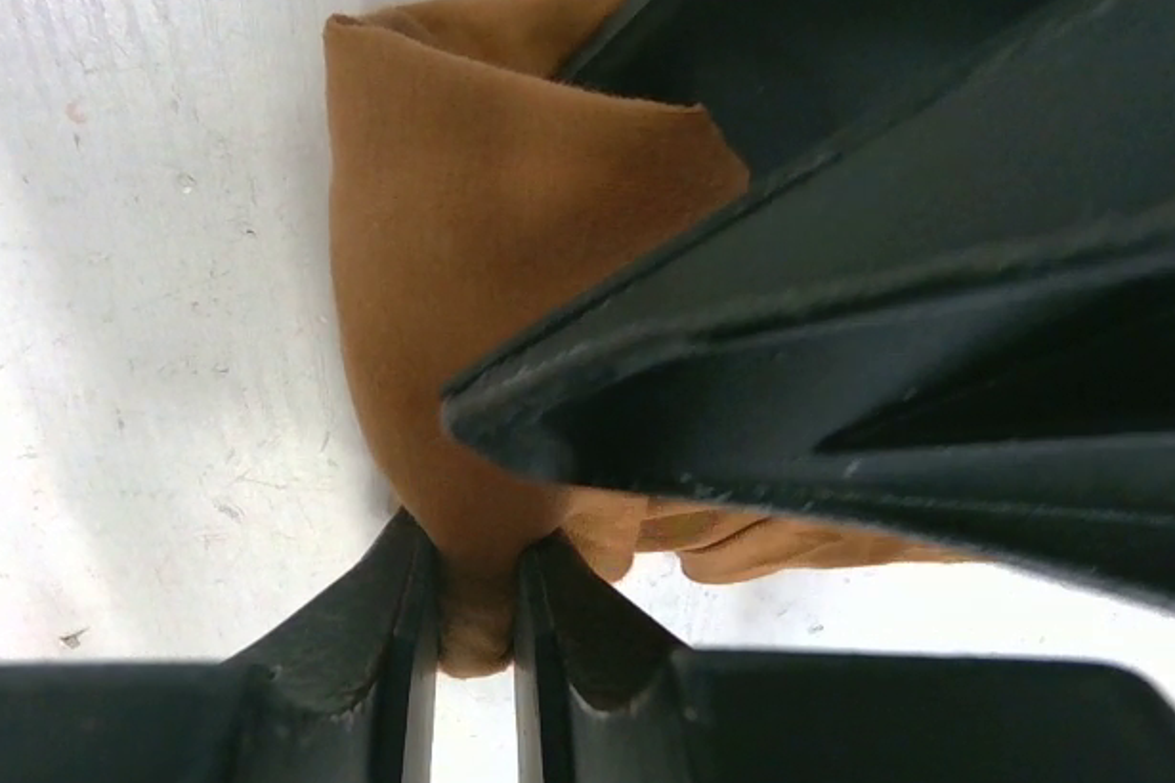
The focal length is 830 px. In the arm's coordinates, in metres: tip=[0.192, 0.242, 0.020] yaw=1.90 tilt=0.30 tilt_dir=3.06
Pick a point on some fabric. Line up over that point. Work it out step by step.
Fabric: at (516, 180)
Spot straight below the gripper: (473, 515)
Offset right in the picture: about 0.002 m
Offset up in the picture: about 0.069 m
Picture right, in the arm's axes = (cos(yaw), sin(yaw)) = (cos(1.90), sin(1.90)) = (-0.323, 0.946)
Picture up, in the arm's axes = (-sin(yaw), cos(yaw)) = (-0.946, -0.323)
Move = offset right * picture right + offset up * picture up = 0.002 * (-0.323, 0.946) + 0.069 * (-0.946, -0.323) = (-0.066, -0.020) m
New position = tip + move = (0.192, 0.242) + (-0.066, -0.020) = (0.126, 0.222) m
Length of the move = sqrt((-0.066)^2 + (-0.020)^2) = 0.069 m
Lined up to begin with (within 0.02 m)? 0.069 >= 0.02, so no
